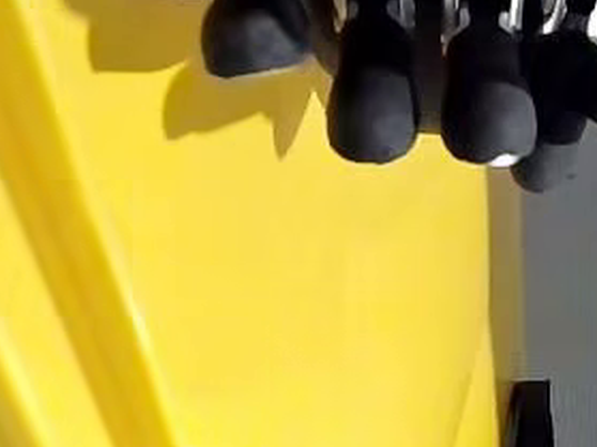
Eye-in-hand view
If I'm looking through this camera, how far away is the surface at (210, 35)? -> 10.3 centimetres
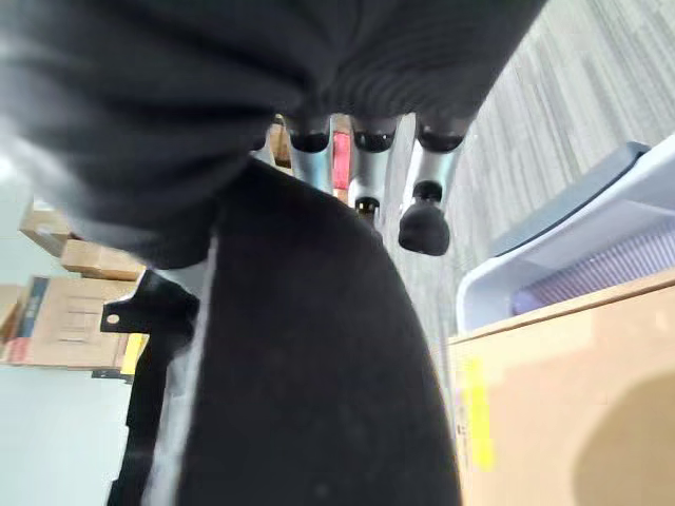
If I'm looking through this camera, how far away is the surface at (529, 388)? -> 30.7 centimetres
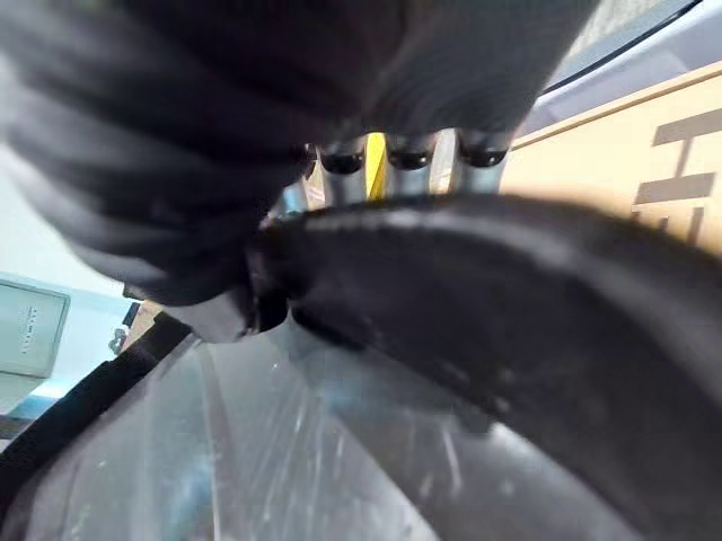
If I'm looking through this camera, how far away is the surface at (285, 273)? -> 12.0 centimetres
